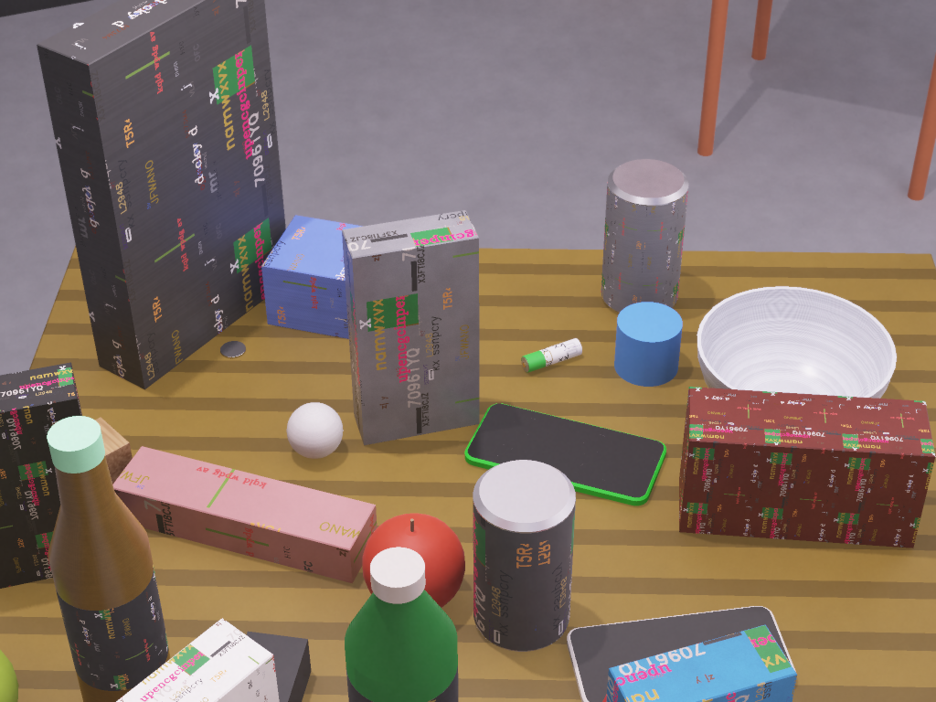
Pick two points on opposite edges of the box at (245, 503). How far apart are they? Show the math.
True size ~ 5.7 cm
Edge pixels: (232, 552), (253, 475)
Size in pixels = sqrt((253 - 232)**2 + (552 - 475)**2) = 80 px
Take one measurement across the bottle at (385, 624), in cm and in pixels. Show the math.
True size ~ 5.9 cm
Edge pixels: (349, 624), (453, 624)
Size in pixels = 453 - 349 = 104 px
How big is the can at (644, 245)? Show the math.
True size ~ 11.9 cm
Edge pixels: (641, 302), (649, 159)
Size in pixels = sqrt((649 - 641)**2 + (302 - 159)**2) = 143 px
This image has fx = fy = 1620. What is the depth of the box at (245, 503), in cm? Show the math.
Depth = focal length * true size / size in pixels = 1620 * 5.7 / 80 = 115.4 cm
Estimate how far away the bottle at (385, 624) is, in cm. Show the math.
Depth = focal length * true size / size in pixels = 1620 * 5.9 / 104 = 91.9 cm
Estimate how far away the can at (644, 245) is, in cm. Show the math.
Depth = focal length * true size / size in pixels = 1620 * 11.9 / 143 = 134.8 cm
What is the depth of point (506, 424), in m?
1.259
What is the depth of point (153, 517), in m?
1.173
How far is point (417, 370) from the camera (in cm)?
121.9
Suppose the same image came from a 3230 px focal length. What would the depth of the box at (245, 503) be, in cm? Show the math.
Depth = focal length * true size / size in pixels = 3230 * 5.7 / 80 = 230.1 cm
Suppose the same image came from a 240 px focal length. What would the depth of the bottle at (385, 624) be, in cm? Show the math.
Depth = focal length * true size / size in pixels = 240 * 5.9 / 104 = 13.6 cm
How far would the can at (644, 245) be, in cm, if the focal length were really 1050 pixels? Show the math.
Depth = focal length * true size / size in pixels = 1050 * 11.9 / 143 = 87.4 cm
